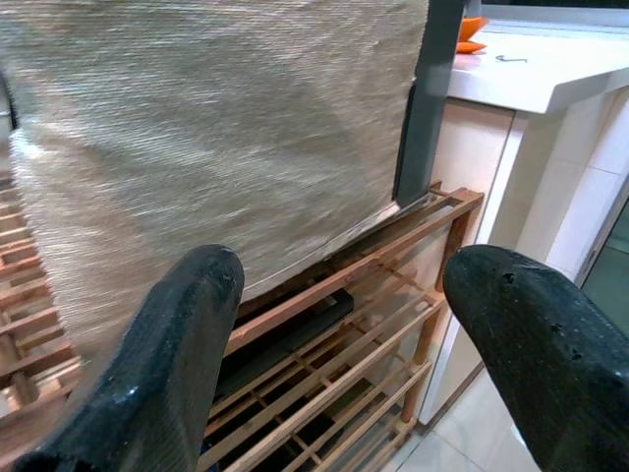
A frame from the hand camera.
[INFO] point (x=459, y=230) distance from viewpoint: 605 mm
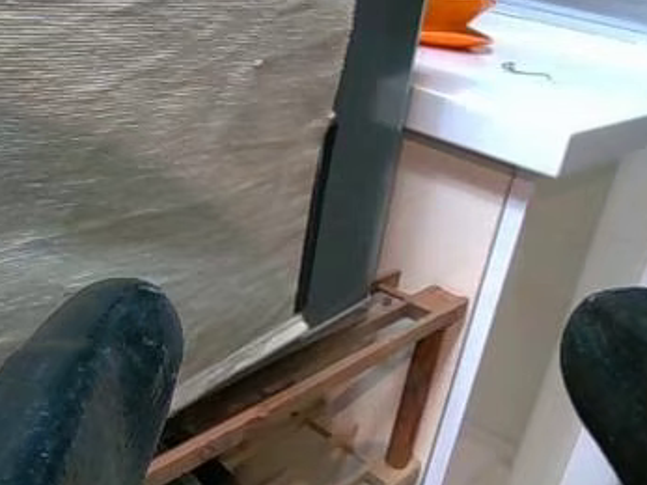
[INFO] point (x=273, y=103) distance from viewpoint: 380 mm
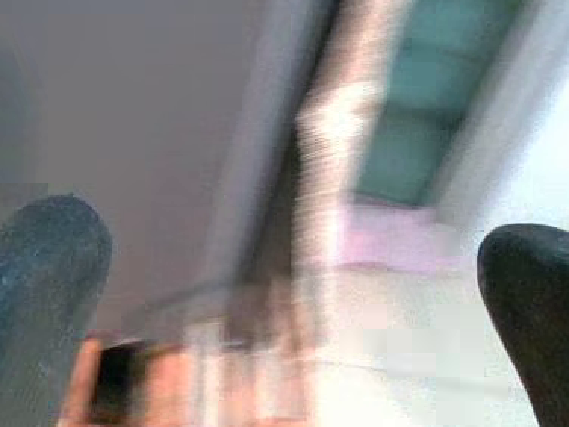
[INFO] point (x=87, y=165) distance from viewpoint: 265 mm
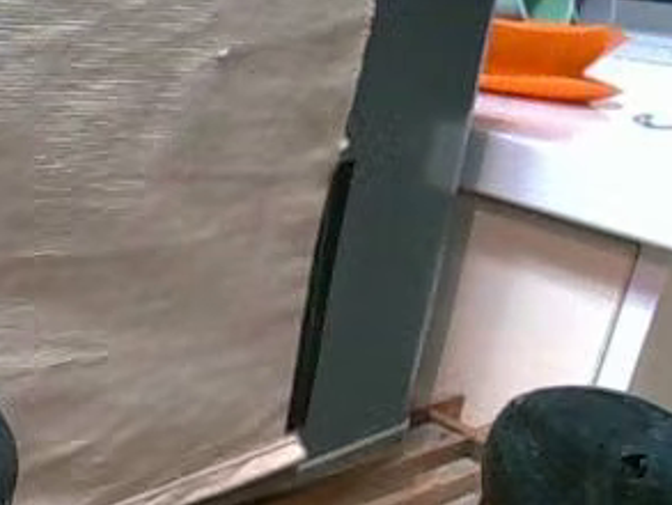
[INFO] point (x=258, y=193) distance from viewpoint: 351 mm
